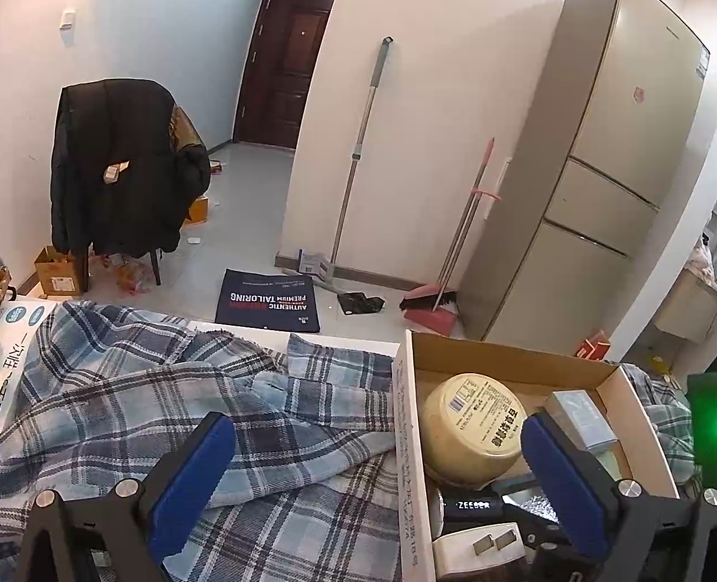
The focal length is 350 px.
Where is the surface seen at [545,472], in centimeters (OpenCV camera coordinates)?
(5.4, 5.2, 7.9)

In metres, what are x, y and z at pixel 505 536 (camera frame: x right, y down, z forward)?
(0.071, 0.119, 0.125)

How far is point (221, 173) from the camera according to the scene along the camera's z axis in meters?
2.767

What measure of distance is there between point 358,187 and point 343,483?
1.443 metres

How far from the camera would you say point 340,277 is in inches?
68.68

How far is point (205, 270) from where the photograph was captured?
1572 mm

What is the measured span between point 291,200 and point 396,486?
1.503 meters

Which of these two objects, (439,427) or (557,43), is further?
(557,43)

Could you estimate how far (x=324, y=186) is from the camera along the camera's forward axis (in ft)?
4.959

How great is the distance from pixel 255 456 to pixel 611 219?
4.504 ft

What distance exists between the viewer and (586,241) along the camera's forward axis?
3.567ft

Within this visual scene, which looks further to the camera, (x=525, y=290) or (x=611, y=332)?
(x=611, y=332)

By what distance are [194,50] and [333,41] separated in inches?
73.69

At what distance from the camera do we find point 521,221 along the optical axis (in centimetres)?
122.6

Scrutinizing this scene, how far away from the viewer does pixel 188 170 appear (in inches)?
41.54

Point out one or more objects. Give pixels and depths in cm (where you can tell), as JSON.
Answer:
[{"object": "tin", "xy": [472, 427], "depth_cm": 18.0}, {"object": "jacket-draped chair", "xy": [117, 188], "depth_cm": 93.3}, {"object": "white carton", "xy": [15, 361]}, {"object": "fridge", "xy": [614, 160], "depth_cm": 90.2}, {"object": "blue plaid cloth", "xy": [155, 413], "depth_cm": 16.8}]

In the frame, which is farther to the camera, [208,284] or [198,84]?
[198,84]

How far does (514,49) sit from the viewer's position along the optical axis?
1117 mm
